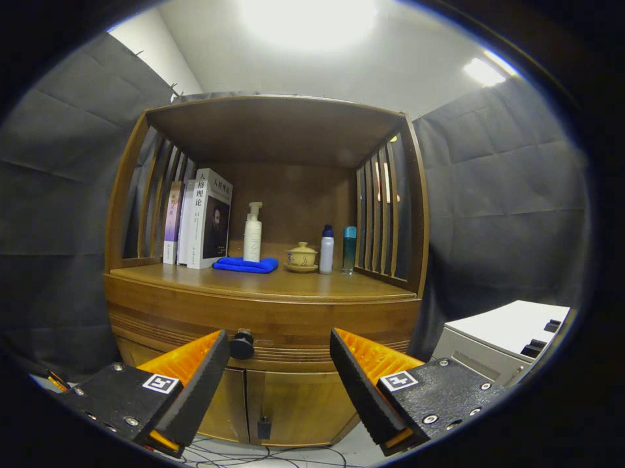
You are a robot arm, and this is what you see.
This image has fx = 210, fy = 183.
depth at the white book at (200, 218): 424 mm
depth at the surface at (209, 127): 388 mm
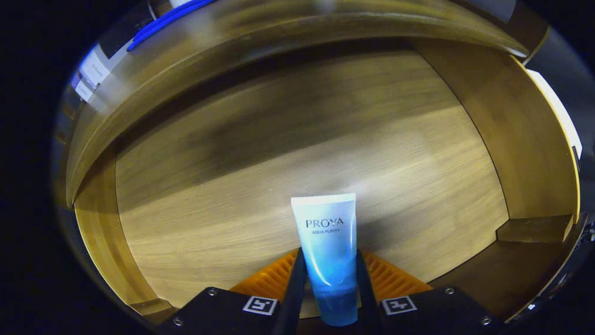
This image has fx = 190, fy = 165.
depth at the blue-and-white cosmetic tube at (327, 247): 116 mm
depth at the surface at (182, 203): 174 mm
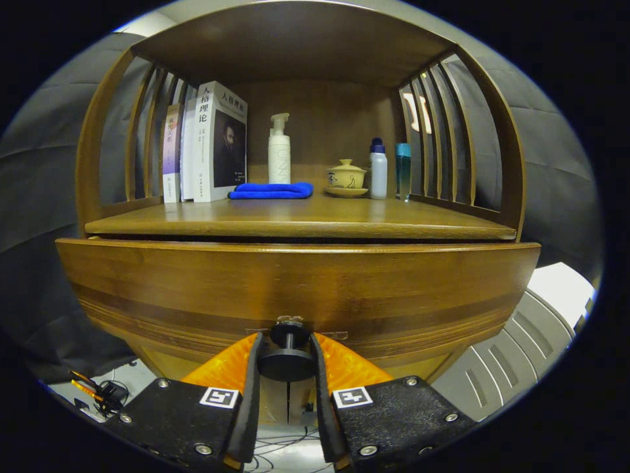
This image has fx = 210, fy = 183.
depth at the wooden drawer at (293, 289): 146 mm
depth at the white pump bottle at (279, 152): 372 mm
